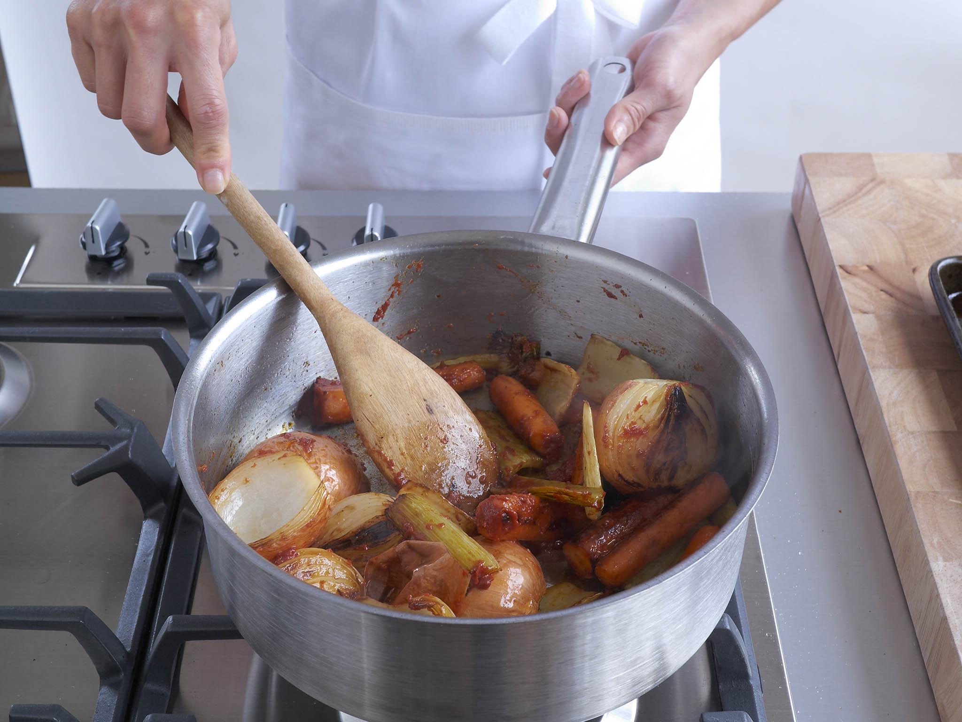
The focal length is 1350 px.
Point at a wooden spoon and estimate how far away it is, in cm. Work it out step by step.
Position in the image: (374, 368)
Opposite edges: (166, 108), (478, 500)
Span in pixels = sqrt((478 - 166)^2 + (500 - 108)^2) = 501 px
True span: about 22.5 cm
Distance = focal length * true span / span in pixels = 1350 * 22.5 / 501 = 60.6 cm
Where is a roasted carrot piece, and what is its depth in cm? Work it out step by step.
Position in the image: (663, 529)
Opposite edges: (600, 580), (724, 479)
Span in pixels = sqrt((724 - 600)^2 + (580 - 479)^2) = 160 px
True span: about 6.7 cm
Distance = focal length * true span / span in pixels = 1350 * 6.7 / 160 = 56.5 cm
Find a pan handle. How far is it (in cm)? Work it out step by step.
Position in the image: (584, 159)
Opposite edges: (561, 236), (615, 57)
Span in pixels = sqrt((615 - 561)^2 + (236 - 57)^2) = 187 px
True span: about 9.0 cm
Distance = focal length * true span / span in pixels = 1350 * 9.0 / 187 = 65.0 cm
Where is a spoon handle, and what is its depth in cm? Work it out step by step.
Position in the image: (261, 228)
Opposite edges: (166, 105), (330, 313)
Span in pixels = sqrt((330 - 166)^2 + (313 - 105)^2) = 265 px
True span: about 11.6 cm
Distance = focal length * true span / span in pixels = 1350 * 11.6 / 265 = 59.1 cm
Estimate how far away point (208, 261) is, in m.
0.73
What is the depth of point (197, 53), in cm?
57.7
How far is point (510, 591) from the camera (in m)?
0.53
